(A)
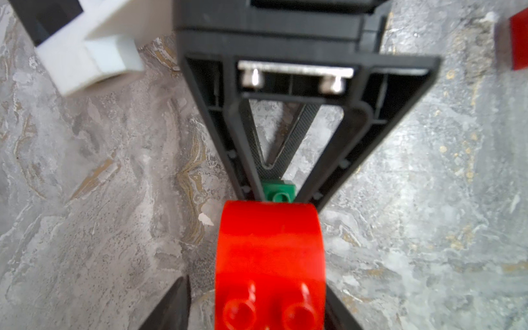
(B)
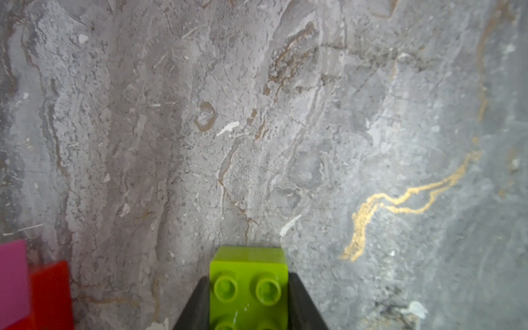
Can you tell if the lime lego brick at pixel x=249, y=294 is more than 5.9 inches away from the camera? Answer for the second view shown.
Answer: no
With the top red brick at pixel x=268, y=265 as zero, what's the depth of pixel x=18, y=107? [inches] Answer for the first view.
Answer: By about 3.6 inches.
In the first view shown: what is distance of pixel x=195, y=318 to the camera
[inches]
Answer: Somewhere near 6.6 inches.
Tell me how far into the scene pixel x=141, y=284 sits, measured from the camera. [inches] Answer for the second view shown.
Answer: It's about 4.2 inches away.
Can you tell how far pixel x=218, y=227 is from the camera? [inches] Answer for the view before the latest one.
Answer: Estimated at 6.4 inches.
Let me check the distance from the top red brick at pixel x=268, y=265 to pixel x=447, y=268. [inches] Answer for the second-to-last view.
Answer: 6.1 inches
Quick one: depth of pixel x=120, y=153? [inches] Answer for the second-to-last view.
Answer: Roughly 6.3 inches.
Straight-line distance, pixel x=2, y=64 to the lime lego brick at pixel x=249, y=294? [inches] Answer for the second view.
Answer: About 7.1 inches.
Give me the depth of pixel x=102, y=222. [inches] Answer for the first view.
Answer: The depth is 6.5 inches.
